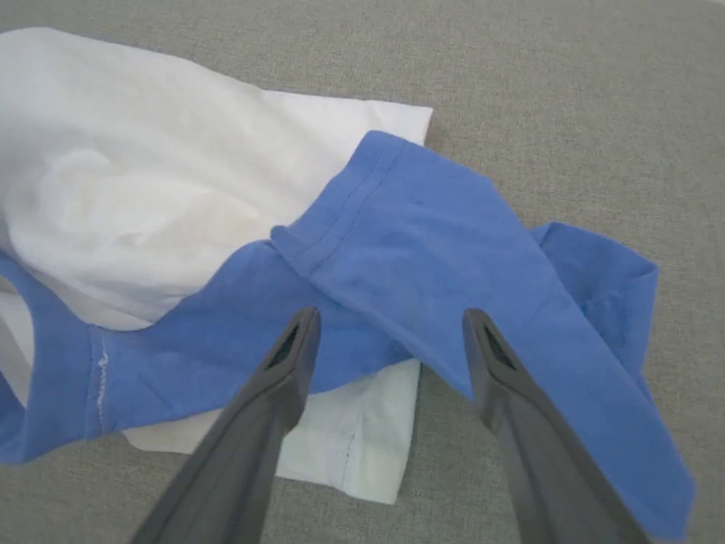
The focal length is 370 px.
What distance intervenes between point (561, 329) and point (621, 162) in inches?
5.29

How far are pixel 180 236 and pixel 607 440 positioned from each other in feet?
0.587

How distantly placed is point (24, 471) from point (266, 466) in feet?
0.577

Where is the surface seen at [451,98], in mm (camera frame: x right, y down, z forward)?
(55, -107, 226)

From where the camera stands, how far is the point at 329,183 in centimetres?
16.3

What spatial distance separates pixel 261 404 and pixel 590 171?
213 millimetres

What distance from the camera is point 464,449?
157 millimetres

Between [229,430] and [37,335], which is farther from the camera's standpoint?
[37,335]

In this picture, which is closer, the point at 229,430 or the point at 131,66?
the point at 229,430

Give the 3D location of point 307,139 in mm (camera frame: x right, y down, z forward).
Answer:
(-27, -65, 187)

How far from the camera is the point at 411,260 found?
146 mm

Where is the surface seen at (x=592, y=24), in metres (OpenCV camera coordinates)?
(0.179, -0.193, 0.270)

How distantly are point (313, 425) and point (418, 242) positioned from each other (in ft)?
0.290

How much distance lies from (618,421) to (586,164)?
14.6 centimetres

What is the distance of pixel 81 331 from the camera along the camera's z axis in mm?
136

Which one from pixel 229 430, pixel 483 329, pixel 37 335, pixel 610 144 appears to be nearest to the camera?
pixel 229 430

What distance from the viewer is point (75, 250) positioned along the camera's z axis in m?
0.150

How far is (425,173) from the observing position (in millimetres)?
164

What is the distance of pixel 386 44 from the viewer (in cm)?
25.0

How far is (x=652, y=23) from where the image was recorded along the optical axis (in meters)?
0.276

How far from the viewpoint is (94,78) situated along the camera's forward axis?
0.171 m

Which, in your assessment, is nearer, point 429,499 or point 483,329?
point 483,329

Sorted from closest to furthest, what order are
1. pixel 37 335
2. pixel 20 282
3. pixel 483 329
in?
pixel 483 329
pixel 37 335
pixel 20 282
